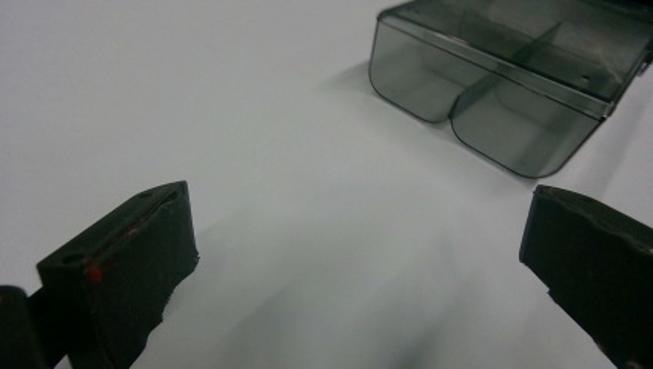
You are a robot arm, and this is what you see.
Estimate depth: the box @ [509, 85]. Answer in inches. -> 6 in
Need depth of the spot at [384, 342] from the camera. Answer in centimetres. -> 11 cm
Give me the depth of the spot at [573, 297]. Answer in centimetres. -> 7 cm
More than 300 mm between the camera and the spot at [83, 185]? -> no
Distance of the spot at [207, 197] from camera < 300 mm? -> yes
